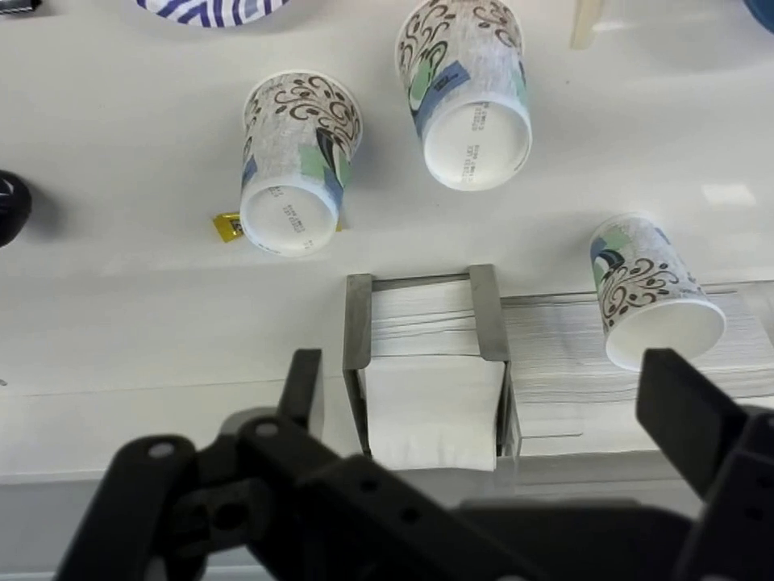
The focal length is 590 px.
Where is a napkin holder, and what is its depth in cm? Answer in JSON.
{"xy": [493, 340], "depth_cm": 49.6}
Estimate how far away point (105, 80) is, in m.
0.415
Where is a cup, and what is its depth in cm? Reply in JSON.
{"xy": [302, 118], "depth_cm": 38.3}
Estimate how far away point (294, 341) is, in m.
0.640
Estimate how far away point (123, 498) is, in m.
0.095
